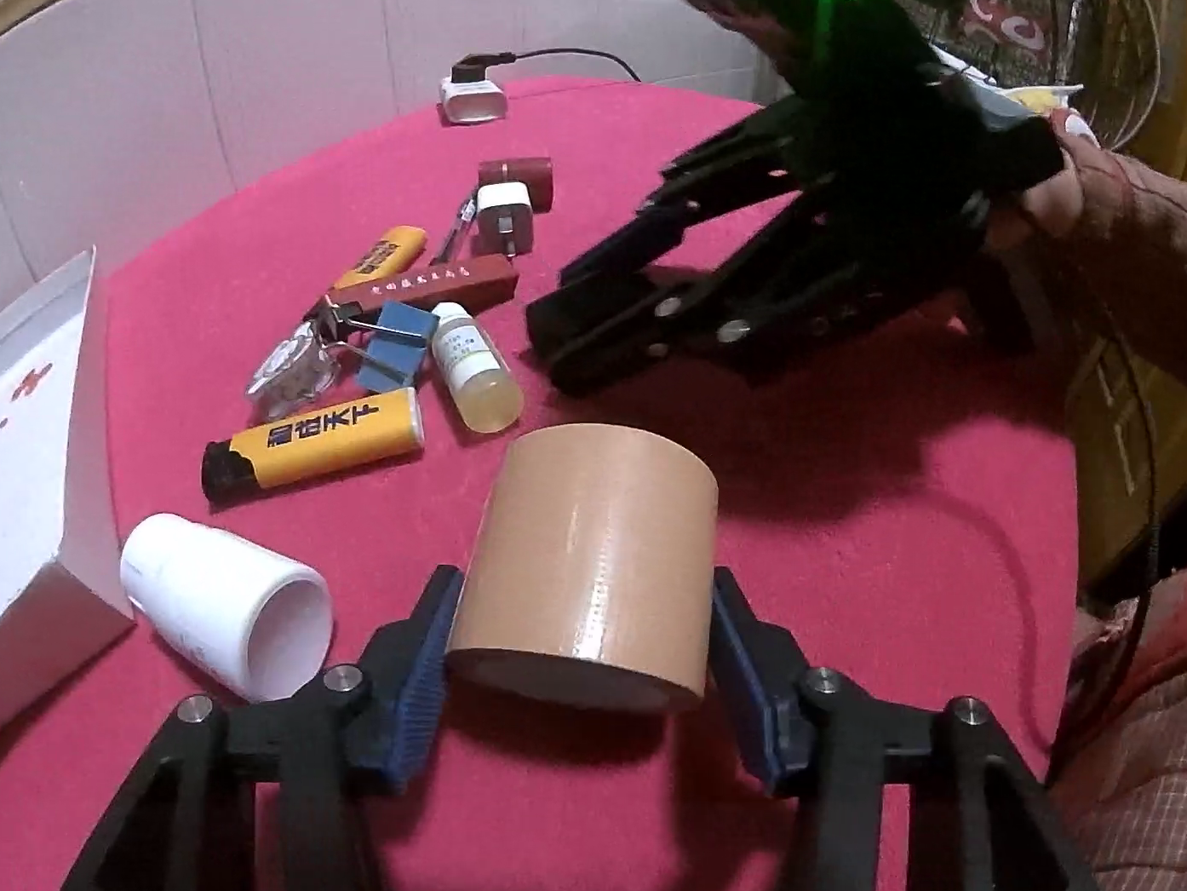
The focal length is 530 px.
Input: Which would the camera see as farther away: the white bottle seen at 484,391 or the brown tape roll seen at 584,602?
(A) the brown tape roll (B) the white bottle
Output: B
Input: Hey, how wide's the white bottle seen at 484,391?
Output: 0.018 metres
